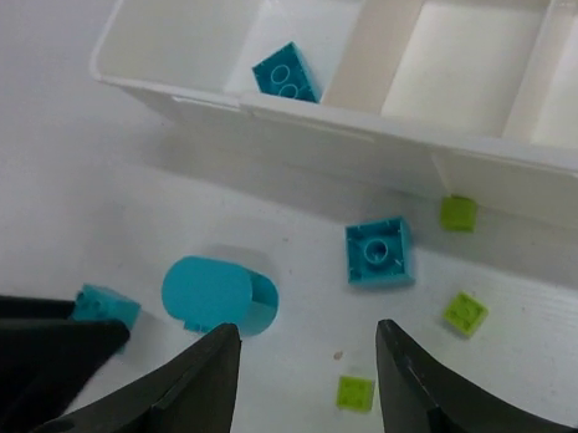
[request] Hooking the stray green brick at (464, 314) and towing it rightward across the picture would take it which way, away from the centre or toward the centre?
[reply] Away from the centre
[request] Would packing the lime-green brick at (459, 209) away shrink the tally of items left of the gripper in the camera's view?
[reply] No
[request] With y measured downward from the top of the image, whose center has the higher y number, the lime-green brick at (459, 209) or the stray green brick at (464, 314)?
[reply] The stray green brick
